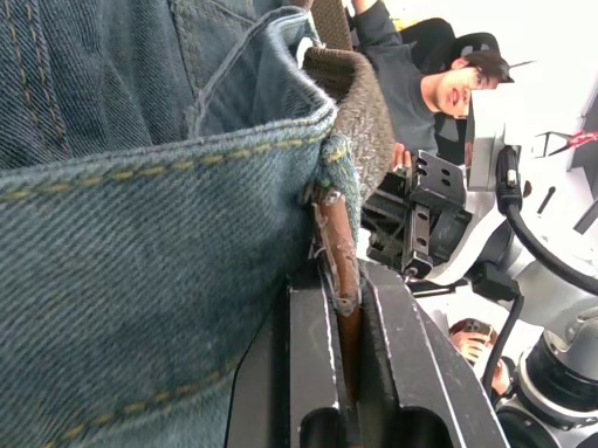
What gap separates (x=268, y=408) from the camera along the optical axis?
6.2 centimetres

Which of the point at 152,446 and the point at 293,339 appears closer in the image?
the point at 293,339

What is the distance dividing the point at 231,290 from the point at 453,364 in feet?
0.133

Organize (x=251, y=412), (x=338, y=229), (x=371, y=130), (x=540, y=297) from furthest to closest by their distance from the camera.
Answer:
(x=540, y=297)
(x=371, y=130)
(x=338, y=229)
(x=251, y=412)

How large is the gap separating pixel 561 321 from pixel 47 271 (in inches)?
11.48

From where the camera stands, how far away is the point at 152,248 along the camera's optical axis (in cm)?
7.9

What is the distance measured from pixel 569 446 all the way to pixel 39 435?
33.4cm

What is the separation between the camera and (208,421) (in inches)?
3.96

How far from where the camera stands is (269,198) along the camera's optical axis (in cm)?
8.1

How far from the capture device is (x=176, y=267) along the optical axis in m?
0.082

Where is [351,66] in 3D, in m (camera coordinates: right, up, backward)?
(0.014, 0.043, -0.126)

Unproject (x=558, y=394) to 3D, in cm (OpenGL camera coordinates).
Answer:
(17.2, -11.3, -30.0)

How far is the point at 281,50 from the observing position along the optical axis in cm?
11.7

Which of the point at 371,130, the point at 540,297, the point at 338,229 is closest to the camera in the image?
the point at 338,229

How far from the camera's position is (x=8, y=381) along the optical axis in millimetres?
69

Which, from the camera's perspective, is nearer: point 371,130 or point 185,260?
point 185,260

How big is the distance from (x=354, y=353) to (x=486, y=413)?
0.023 metres

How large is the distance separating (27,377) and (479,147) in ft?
0.663

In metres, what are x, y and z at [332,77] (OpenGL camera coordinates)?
(0.009, 0.040, -0.127)

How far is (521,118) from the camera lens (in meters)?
0.213

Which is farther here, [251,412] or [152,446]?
[152,446]

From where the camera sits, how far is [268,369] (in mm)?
66

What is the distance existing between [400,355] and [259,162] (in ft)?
0.124
